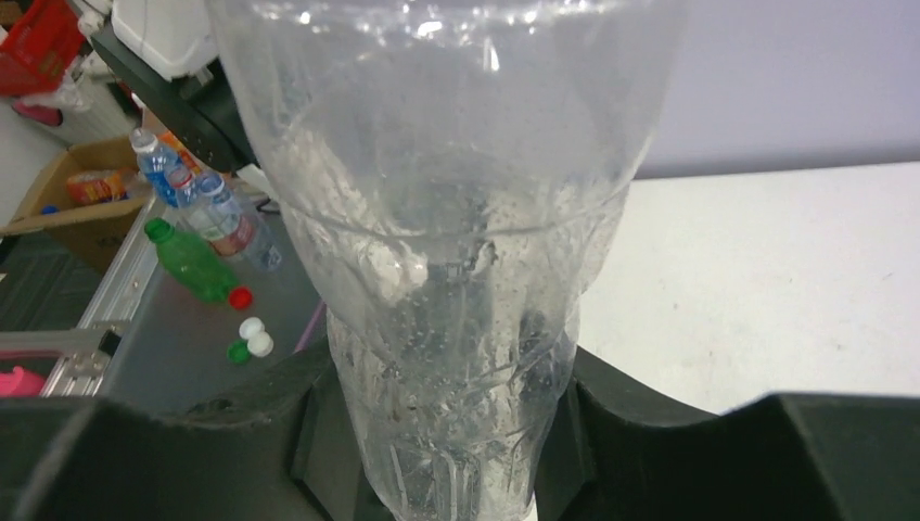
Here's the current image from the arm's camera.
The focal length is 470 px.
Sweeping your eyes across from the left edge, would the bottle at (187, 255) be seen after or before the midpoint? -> Before
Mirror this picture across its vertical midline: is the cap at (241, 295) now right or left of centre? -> Right
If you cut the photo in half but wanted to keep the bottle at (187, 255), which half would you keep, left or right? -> Left
